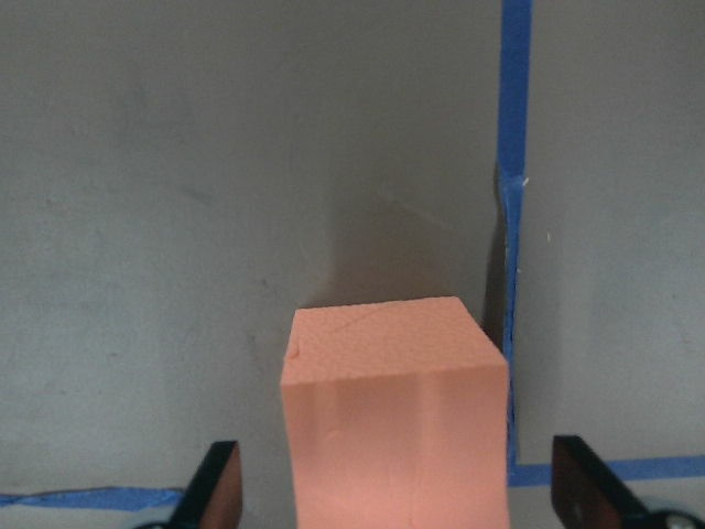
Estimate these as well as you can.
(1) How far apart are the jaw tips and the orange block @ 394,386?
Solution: It's 43 mm.
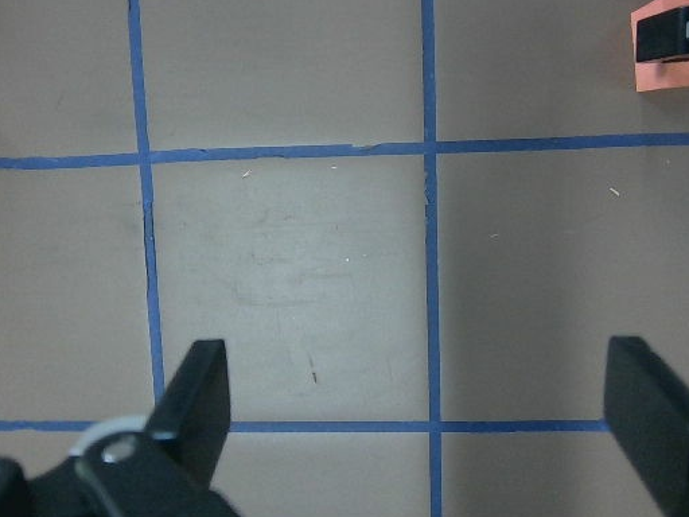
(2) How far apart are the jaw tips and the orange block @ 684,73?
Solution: It's 365 mm.
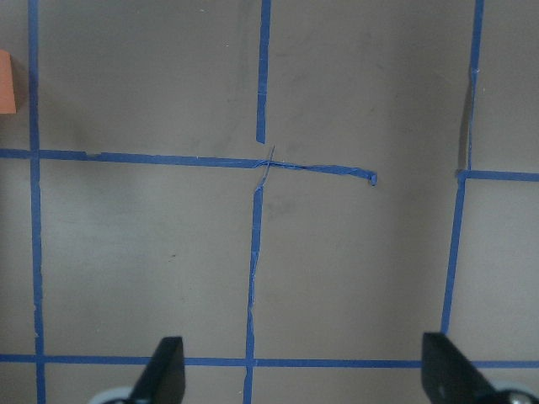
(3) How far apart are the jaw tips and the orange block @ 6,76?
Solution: It's 417 mm.
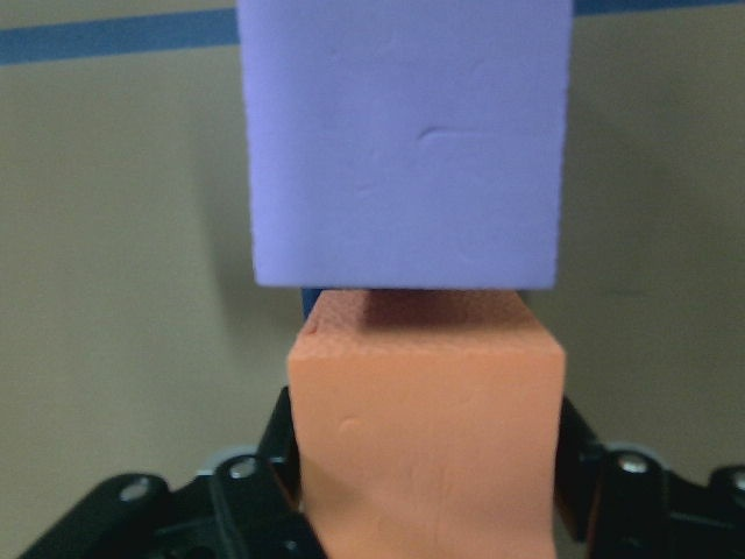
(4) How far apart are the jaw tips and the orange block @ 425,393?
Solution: It's 47 mm.
